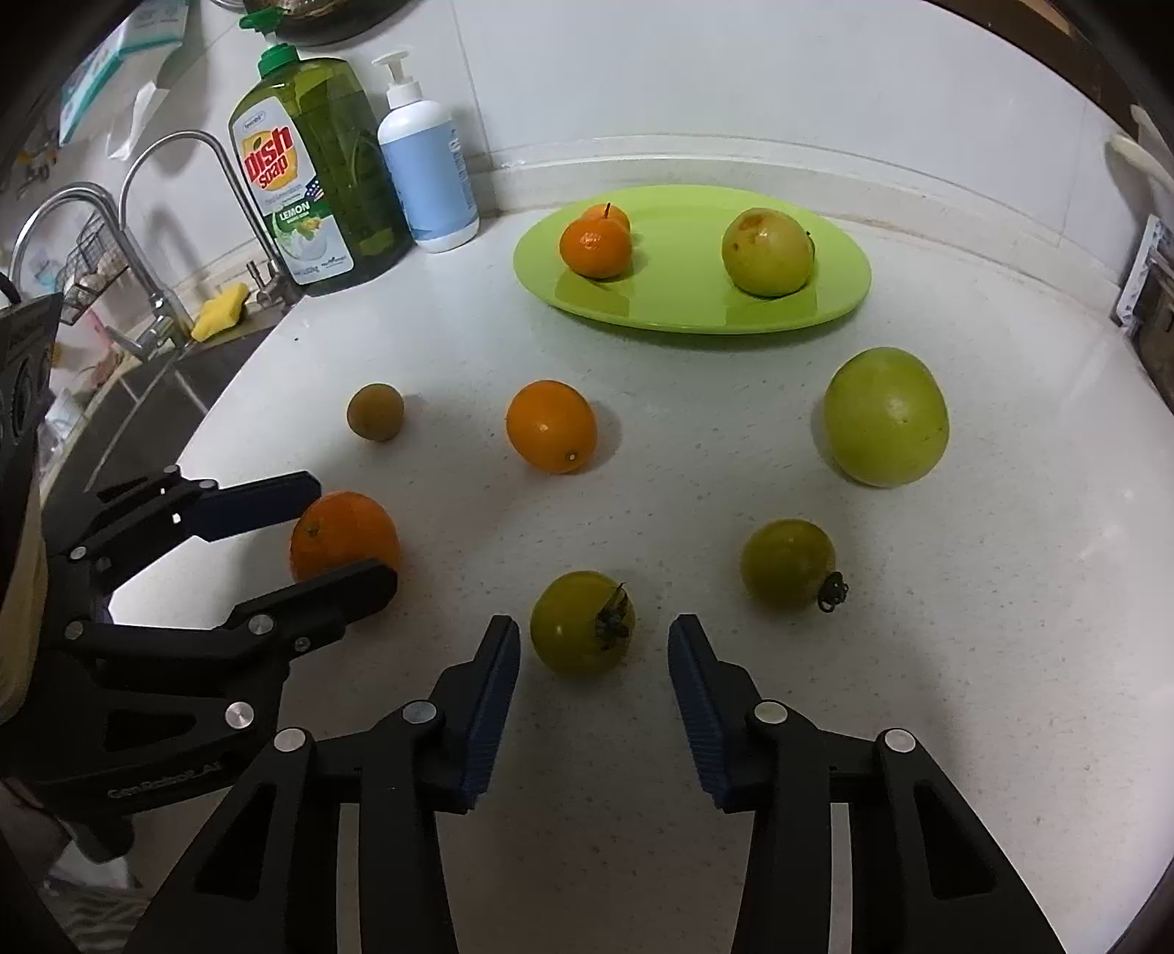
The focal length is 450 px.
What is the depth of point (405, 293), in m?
0.285
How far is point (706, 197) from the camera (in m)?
0.287
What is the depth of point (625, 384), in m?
0.194
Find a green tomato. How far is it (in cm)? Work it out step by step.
Position in the image: (582, 622)
Edge pixels: (565, 675), (598, 571)
Size in pixels = √((598 - 565)² + (675 - 571)²) = 109 px
True size ≈ 2.9 cm
Distance = focal length × true size / size in pixels = 450 × 2.9 / 109 = 12.0 cm
